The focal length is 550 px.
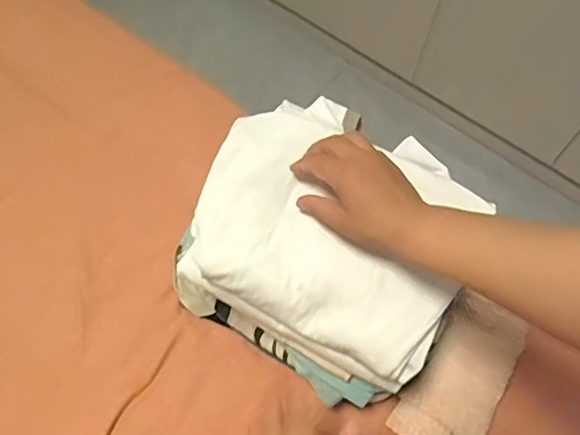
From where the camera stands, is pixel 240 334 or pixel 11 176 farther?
pixel 11 176

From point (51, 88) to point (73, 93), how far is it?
40mm

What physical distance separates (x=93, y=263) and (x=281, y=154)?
37.1 centimetres

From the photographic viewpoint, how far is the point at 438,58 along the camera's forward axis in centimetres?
150.3

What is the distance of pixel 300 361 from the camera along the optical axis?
640mm

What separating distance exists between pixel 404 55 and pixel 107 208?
1065 mm

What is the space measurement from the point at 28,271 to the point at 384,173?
54.7 cm

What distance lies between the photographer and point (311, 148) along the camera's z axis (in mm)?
533

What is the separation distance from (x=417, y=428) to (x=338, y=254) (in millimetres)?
265

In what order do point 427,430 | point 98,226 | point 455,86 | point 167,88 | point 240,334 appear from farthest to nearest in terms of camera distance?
point 455,86 > point 167,88 > point 98,226 > point 240,334 > point 427,430

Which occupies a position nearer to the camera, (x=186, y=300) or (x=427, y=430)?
(x=427, y=430)

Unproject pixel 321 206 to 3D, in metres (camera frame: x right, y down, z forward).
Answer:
(0.029, -0.010, 0.514)

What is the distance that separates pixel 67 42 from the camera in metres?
0.95

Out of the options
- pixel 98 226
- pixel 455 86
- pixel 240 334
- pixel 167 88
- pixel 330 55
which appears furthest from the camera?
pixel 330 55

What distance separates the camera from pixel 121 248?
789 mm

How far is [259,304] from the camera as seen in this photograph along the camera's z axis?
21.93 inches

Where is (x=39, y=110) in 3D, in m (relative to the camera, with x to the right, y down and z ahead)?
(-0.411, -0.175, 0.904)

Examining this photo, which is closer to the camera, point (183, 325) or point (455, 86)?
point (183, 325)

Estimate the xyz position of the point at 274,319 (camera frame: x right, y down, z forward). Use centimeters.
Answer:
(-1.6, 10.5, 56.8)

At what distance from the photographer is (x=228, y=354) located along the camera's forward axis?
717mm

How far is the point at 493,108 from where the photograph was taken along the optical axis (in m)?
1.48

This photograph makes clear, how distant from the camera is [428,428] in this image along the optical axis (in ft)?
2.13

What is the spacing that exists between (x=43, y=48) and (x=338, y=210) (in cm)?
70.9
